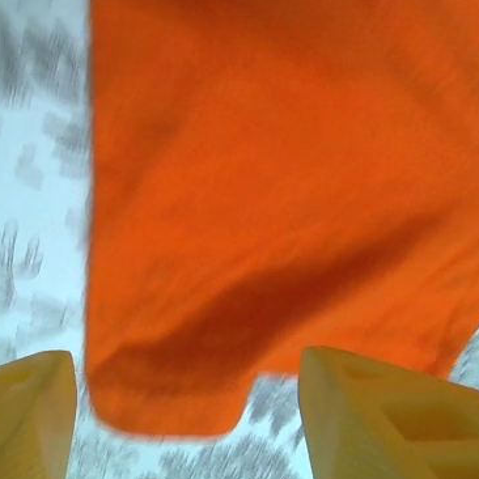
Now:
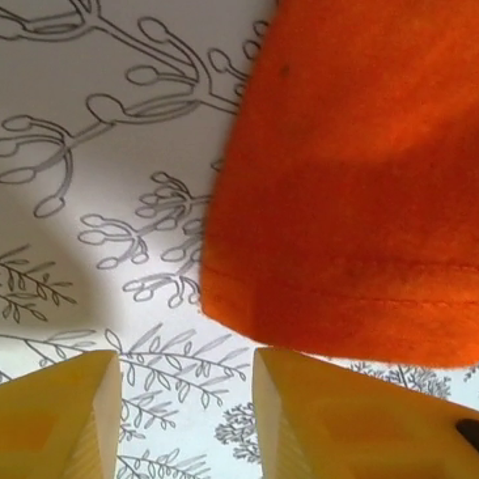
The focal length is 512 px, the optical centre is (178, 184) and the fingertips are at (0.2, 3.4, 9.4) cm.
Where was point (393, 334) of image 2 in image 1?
[176, 423]
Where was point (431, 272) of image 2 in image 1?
[184, 396]
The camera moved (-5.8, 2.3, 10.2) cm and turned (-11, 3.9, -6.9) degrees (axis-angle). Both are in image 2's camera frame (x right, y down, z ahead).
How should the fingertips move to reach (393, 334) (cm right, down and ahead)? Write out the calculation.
In image 1: (176, 423)
Lens distortion: small
Without the rotation = (176, 423) rotated by (11, -3.9, 6.9) degrees = (121, 309)
Shift in x = 121 - 393 = -272 px
Pixels from centre = 121 - 178 = -57 px
Depth = (focal length · move right - pixels from centre · move ahead) / shift = (512 · (-5.8) - (-57) · 10.2) / (-272) = (-2969.6 - (-581.4)) / (-272) = -2388.2 / (-272) = 8.8 cm
Right of the camera = (x - centre x) · depth / focal length = (393 - 178) · 8.8 / 512 = 3.7 cm
Down from the camera = (y - centre y) · depth / focal length = (334 - 184) · 8.8 / 512 = 2.6 cm
Offset = (right, down, depth) - fingertips = (3.7, 2.6, 8.8) - (0.2, 3.4, 9.4) = (3.5, -0.8, -0.6) cm
Would the fingertips close on that exact spot? maybe
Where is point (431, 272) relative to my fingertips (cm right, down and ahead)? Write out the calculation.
In image 1: (184, 396)
Lens distortion: small
Without the rotation = (184, 396) rotated by (11, -3.9, 6.9) degrees = (131, 286)
Shift in x = 131 - 431 = -300 px
Pixels from centre = 131 - 178 = -47 px
Depth = (focal length · move right - pixels from centre · move ahead) / shift = (512 · (-5.8) - (-47) · 10.2) / (-300) = (-2969.6 - (-479.4)) / (-300) = -2490.2 / (-300) = 8.3 cm
Right of the camera = (x - centre x) · depth / focal length = (431 - 178) · 8.3 / 512 = 4.1 cm
Down from the camera = (y - centre y) · depth / focal length = (272 - 184) · 8.3 / 512 = 1.4 cm
Offset = (right, down, depth) - fingertips = (4.1, 1.4, 8.3) - (0.2, 3.4, 9.4) = (3.9, -2.0, -1.1) cm
Would the fingertips close on that exact spot? no
